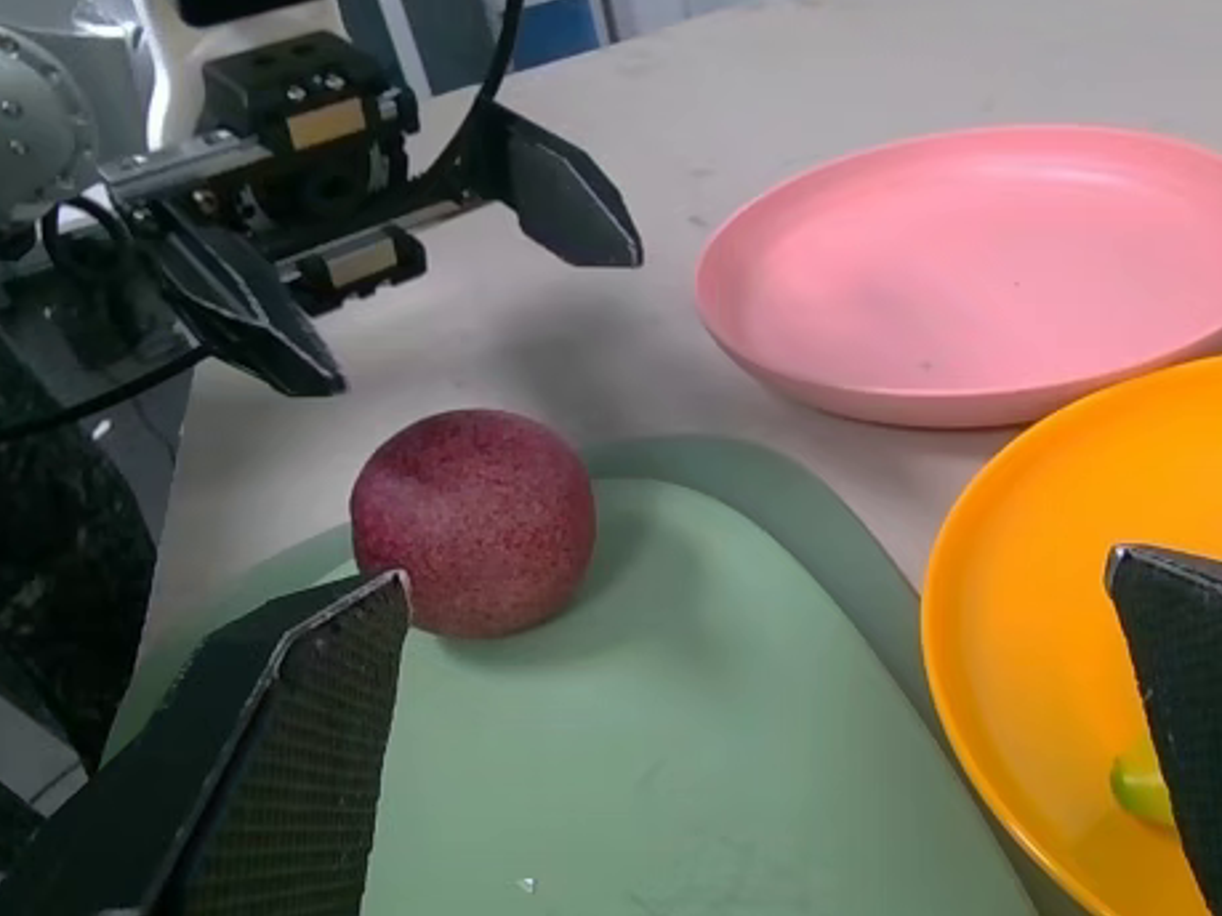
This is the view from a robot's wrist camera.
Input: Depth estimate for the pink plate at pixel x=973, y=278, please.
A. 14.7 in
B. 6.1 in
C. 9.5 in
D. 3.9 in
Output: A
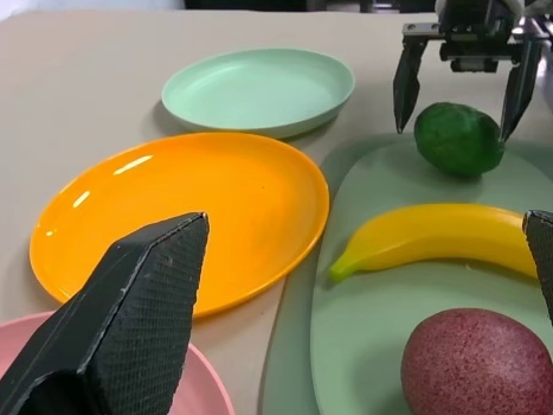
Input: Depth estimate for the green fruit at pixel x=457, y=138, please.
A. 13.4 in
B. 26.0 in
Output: A
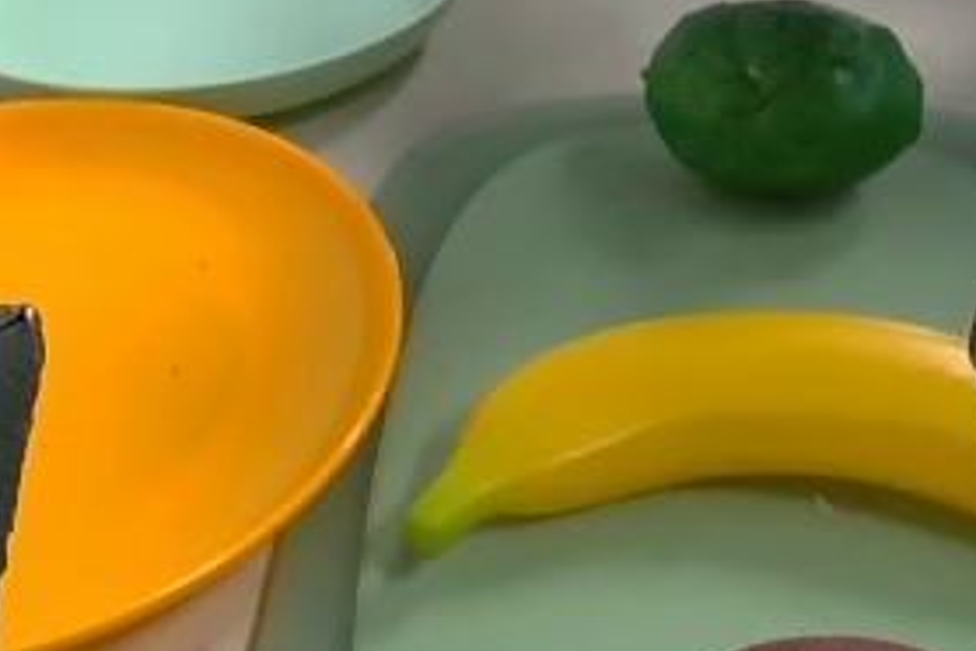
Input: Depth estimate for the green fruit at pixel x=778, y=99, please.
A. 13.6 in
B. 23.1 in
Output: A
